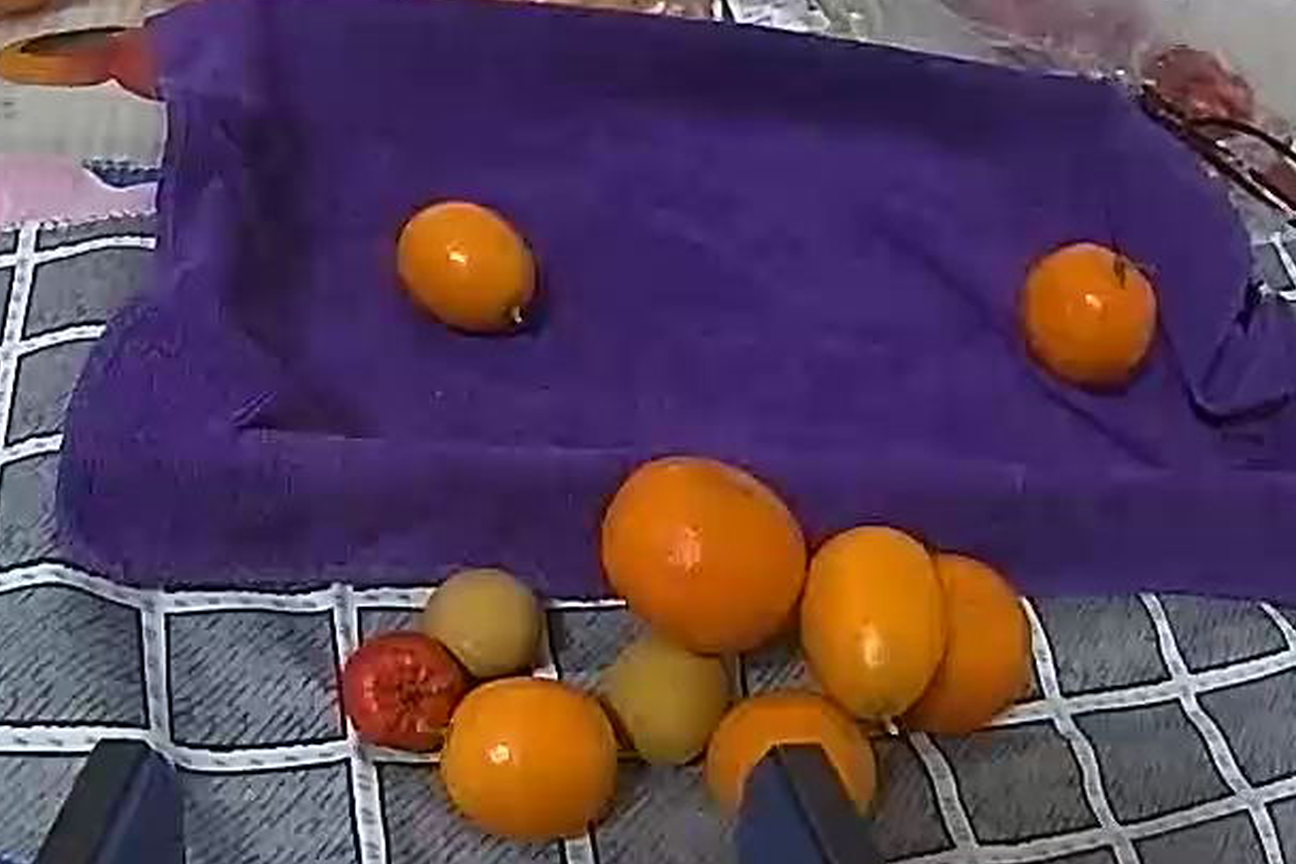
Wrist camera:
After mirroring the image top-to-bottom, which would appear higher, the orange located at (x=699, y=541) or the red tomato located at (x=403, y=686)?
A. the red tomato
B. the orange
A
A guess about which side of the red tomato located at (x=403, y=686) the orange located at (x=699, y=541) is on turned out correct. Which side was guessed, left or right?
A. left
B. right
B
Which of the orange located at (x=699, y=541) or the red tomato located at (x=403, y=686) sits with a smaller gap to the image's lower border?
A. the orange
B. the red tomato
B
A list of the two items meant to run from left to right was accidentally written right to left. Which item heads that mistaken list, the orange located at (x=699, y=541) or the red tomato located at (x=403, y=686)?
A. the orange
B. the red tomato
A
